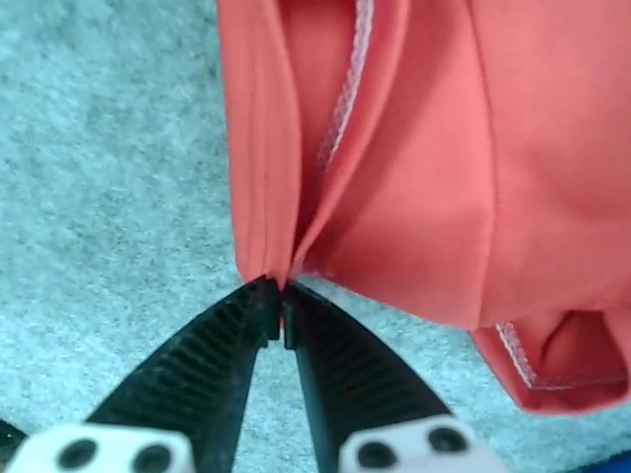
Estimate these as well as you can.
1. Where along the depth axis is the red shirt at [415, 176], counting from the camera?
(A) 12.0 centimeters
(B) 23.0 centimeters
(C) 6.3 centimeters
A
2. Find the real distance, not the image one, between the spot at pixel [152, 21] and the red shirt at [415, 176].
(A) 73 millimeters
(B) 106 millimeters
A
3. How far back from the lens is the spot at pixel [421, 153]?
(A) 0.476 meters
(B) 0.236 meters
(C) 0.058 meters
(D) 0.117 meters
D
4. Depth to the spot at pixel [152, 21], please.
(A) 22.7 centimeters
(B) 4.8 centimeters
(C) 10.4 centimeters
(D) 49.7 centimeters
C
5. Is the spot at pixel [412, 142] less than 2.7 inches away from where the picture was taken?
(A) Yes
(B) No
B
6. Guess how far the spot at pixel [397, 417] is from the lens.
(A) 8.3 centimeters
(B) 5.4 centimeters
A
